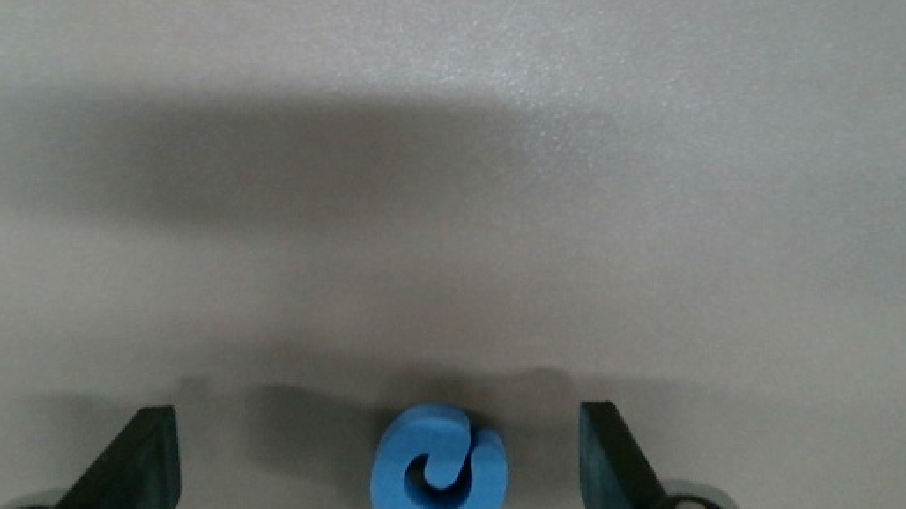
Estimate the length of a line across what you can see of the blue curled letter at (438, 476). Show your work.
Real span ~ 3.1 cm
Edge pixels: (377, 456), (504, 499)
Span in the image = sqrt((504 - 377)**2 + (499 - 456)**2) = 134 px
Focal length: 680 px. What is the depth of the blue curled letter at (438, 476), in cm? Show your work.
Distance from the camera = focal length * real span / span in the image = 680 * 3.1 / 134 = 15.7 cm
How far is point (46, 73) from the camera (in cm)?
15.9
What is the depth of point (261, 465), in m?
0.165
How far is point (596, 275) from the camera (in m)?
0.163
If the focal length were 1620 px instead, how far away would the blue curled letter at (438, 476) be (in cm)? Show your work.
Distance from the camera = focal length * real span / span in the image = 1620 * 3.1 / 134 = 37.5 cm
